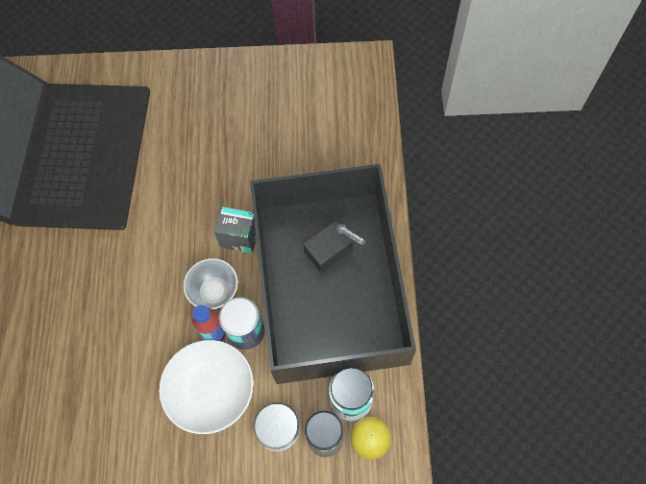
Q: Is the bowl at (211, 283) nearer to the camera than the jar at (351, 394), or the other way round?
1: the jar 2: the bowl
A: 1
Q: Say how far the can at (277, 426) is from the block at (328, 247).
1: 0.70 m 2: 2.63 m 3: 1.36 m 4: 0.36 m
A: 4
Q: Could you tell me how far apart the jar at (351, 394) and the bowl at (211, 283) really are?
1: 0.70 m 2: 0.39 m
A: 2
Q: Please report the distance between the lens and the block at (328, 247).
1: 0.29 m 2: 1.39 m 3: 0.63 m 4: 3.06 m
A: 2
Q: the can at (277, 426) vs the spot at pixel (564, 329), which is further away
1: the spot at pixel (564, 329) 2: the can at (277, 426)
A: 1
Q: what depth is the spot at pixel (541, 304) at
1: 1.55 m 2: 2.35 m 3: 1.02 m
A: 2
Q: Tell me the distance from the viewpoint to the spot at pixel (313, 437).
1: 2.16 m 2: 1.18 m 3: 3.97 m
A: 2
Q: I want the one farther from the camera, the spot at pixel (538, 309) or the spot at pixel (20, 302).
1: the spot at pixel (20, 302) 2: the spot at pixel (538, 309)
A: 2
